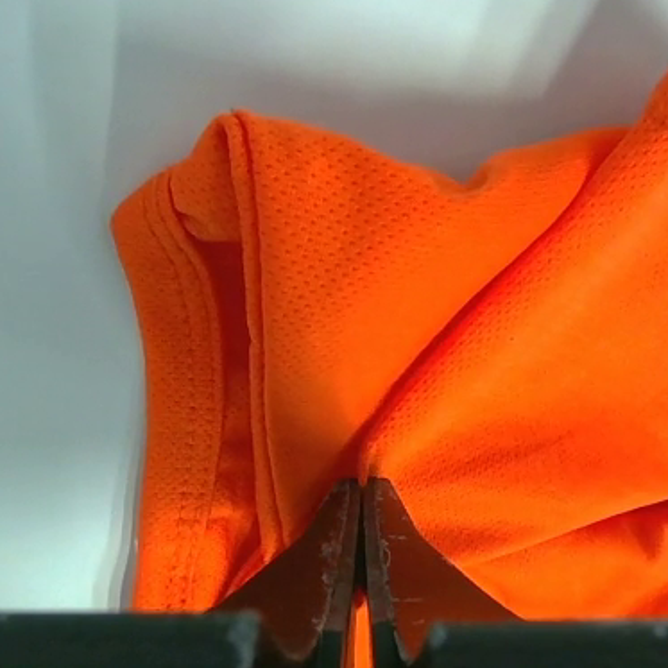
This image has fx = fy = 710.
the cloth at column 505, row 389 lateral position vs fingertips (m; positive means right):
0.032
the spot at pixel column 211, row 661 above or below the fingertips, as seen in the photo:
below
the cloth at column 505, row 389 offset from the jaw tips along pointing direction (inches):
0.9
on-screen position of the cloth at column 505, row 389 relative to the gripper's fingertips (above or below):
above
